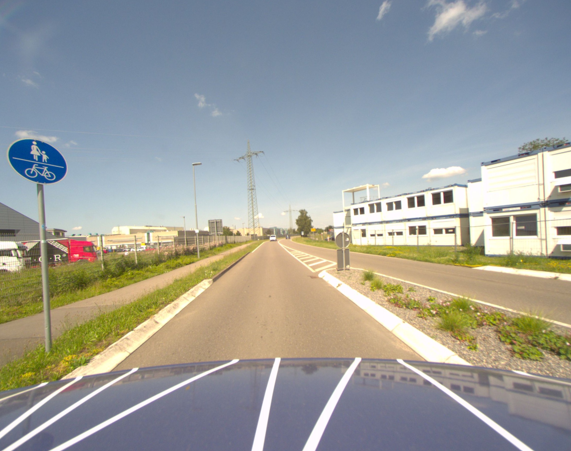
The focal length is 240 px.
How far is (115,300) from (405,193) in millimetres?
26401

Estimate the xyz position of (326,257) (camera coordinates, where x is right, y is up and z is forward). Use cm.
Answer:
(280, -225, 1643)

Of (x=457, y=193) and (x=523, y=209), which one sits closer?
(x=523, y=209)

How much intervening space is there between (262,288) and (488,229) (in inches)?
572

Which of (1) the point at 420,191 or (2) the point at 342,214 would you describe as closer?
(1) the point at 420,191

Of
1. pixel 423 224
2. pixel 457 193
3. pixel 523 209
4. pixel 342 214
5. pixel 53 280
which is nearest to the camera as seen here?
pixel 53 280

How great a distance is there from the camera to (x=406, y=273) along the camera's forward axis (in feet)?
30.7

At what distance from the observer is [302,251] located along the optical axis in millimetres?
22673

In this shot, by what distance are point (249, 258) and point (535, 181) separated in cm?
1700

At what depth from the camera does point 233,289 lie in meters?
7.53

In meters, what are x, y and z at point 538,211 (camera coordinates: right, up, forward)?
(12.94, 0.69, 12.67)

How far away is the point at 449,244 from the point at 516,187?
991 centimetres

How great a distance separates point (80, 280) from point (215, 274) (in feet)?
15.6

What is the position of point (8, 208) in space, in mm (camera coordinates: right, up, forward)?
(-72635, 4285, 60172)

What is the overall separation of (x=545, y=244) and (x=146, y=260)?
21119mm

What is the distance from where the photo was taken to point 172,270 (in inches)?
540

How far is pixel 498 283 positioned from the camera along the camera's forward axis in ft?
23.3

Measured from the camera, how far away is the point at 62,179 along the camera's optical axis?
3.27 meters

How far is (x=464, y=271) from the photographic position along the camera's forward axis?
9229 millimetres

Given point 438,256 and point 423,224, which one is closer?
point 438,256

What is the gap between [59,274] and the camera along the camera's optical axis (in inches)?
319

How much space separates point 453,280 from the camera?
773 centimetres

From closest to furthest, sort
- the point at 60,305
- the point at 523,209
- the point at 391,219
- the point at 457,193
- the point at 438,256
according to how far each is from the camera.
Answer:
1. the point at 60,305
2. the point at 438,256
3. the point at 523,209
4. the point at 457,193
5. the point at 391,219
